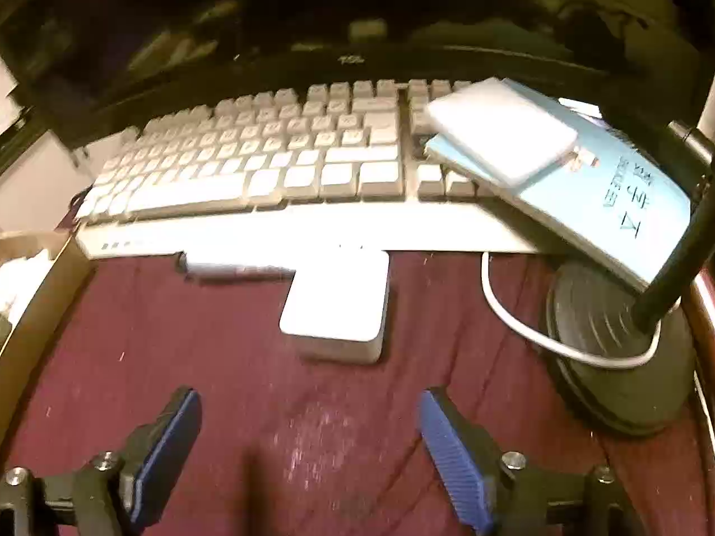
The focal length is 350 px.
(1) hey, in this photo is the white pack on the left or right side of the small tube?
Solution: right
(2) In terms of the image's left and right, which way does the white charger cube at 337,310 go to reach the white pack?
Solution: right
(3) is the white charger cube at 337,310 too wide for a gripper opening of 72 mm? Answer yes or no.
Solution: no
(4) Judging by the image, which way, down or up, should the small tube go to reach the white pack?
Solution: up
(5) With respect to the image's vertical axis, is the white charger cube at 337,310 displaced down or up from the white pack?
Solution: down
